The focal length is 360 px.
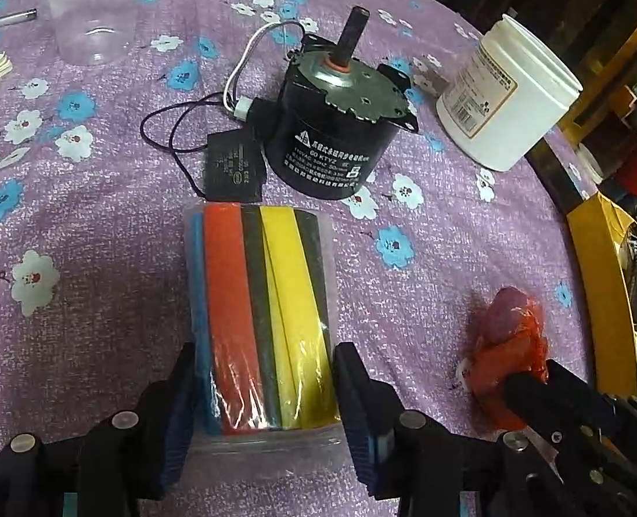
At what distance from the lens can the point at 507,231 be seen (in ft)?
0.746

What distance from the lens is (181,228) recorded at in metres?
0.140

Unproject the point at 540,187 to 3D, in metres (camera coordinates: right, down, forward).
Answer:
(0.220, -0.068, 0.297)

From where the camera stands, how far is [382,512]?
11.7 centimetres

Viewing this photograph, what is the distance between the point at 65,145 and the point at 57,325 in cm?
7.9

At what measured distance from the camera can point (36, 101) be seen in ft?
0.455

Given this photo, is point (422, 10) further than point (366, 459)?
Yes

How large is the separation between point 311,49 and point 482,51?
150 mm

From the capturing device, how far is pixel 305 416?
0.104 meters

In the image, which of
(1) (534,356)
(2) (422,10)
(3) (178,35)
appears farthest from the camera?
(2) (422,10)

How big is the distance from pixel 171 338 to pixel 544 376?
165 mm

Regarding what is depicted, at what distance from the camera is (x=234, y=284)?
112 millimetres

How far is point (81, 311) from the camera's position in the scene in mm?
110

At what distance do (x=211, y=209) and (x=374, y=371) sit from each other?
3.62 inches

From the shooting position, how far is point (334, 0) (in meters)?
0.334

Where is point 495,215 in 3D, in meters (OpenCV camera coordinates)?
(0.124, -0.029, 0.227)

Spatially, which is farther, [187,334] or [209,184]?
[209,184]
